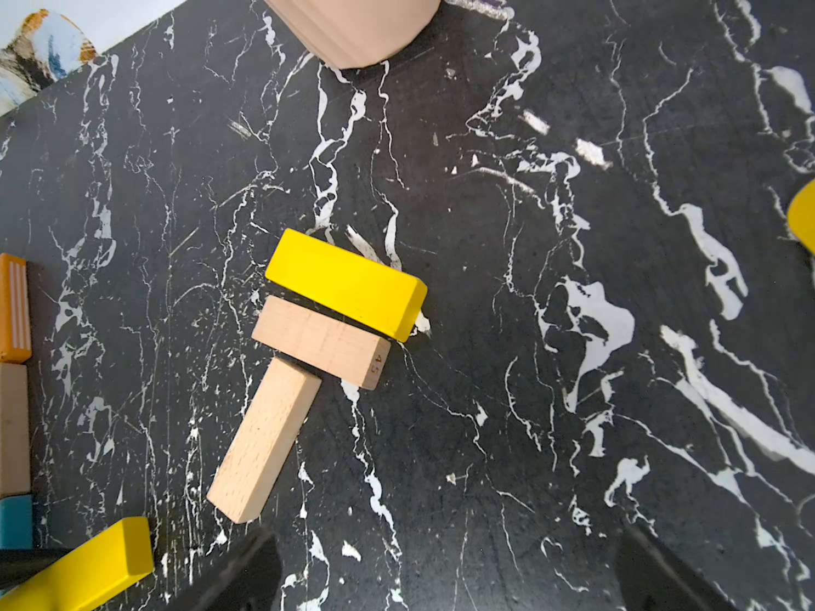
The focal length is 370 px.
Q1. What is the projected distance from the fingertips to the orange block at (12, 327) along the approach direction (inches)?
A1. ~7.0 in

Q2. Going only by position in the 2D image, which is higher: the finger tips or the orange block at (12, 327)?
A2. the orange block at (12, 327)

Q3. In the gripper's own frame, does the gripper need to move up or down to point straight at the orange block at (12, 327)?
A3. down

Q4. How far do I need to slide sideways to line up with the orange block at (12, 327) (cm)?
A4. 32.4 cm to the left

